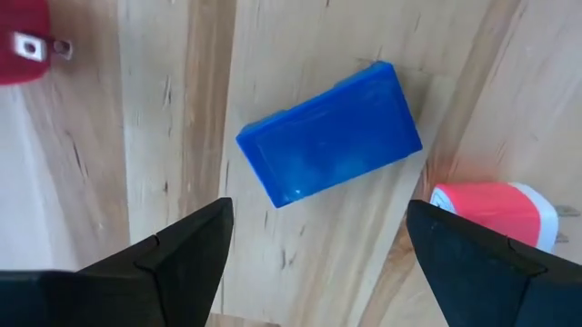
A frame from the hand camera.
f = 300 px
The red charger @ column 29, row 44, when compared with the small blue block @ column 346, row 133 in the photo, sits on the left.
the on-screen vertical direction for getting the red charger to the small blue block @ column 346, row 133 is down
